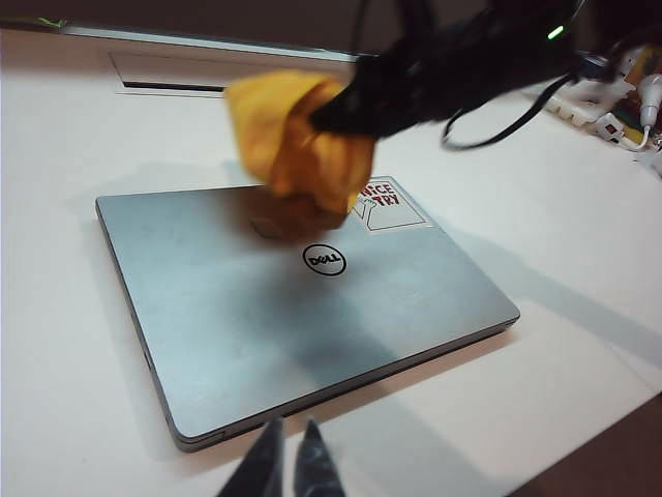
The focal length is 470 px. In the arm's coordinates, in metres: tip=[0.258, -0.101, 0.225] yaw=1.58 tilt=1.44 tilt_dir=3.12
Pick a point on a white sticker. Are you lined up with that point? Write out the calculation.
White sticker: pixel (392, 203)
Where the gripper would land, going straight down: below the image
Offset right in the image ≈ 0.109 m
Offset up in the image ≈ 0.402 m
Image right, in the arm's axes = (cos(yaw), sin(yaw)) = (cos(1.58), sin(1.58)) = (-0.009, 1.000)
Image up, in the arm's axes = (-sin(yaw), cos(yaw)) = (-1.000, -0.009)
Move = offset right · image right + offset up · image up = 0.109 · (-0.009, 1.000) + 0.402 · (-1.000, -0.009) = (-0.403, 0.105) m
Goal = tip + move = (0.258, -0.101) + (-0.403, 0.105) = (-0.145, 0.004) m
Distance to move = √((-0.403)² + 0.105²) = 0.416 m
Lined up (within 0.02 m)? 0.416 ≥ 0.02, so no
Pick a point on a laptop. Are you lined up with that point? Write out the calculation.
Laptop: pixel (301, 312)
Where the gripper would land, going straight down: below the image
Offset right in the image ≈ 0.021 m
Offset up in the image ≈ 0.213 m
Image right, in the arm's axes = (cos(yaw), sin(yaw)) = (cos(1.58), sin(1.58)) = (-0.009, 1.000)
Image up, in the arm's axes = (-sin(yaw), cos(yaw)) = (-1.000, -0.009)
Move = offset right · image right + offset up · image up = 0.021 · (-0.009, 1.000) + 0.213 · (-1.000, -0.009) = (-0.213, 0.019) m
Goal = tip + move = (0.258, -0.101) + (-0.213, 0.019) = (0.045, -0.082) m
Distance to move = √((-0.213)² + 0.019²) = 0.214 m
Lined up (within 0.02 m)? 0.214 ≥ 0.02, so no
